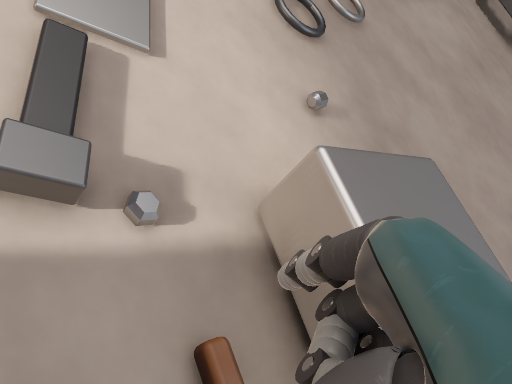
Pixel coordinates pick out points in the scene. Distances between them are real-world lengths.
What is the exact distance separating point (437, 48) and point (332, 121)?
26.84 inches

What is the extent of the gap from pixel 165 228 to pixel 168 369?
13.0cm

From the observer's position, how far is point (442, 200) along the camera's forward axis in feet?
1.699

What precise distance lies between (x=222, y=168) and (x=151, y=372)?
240 mm

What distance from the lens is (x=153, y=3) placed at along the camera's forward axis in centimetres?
59.7

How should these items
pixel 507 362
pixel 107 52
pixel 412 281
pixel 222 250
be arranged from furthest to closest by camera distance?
pixel 107 52 → pixel 222 250 → pixel 412 281 → pixel 507 362

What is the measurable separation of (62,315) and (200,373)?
0.400 feet

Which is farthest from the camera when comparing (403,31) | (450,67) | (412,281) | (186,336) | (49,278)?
(450,67)

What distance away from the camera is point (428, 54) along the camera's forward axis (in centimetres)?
114.4

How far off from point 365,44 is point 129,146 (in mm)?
659

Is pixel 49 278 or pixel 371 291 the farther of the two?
pixel 49 278

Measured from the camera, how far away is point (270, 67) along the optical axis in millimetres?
685

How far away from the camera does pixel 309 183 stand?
1.467 ft

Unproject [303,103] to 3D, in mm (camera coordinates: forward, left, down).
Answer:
(689, -73, -137)

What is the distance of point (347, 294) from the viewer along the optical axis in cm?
17.2

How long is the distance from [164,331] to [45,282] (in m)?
0.105

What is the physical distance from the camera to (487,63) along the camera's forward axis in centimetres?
143.5

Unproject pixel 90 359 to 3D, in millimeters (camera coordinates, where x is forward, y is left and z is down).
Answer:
(339, 126, 128)

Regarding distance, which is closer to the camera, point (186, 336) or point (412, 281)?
point (412, 281)

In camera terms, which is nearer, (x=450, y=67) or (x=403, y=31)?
(x=403, y=31)

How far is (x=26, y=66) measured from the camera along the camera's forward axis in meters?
0.435

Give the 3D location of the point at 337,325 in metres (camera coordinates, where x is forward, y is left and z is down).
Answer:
(0.170, -0.031, 0.051)

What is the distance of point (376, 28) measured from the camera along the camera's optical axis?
1.023m
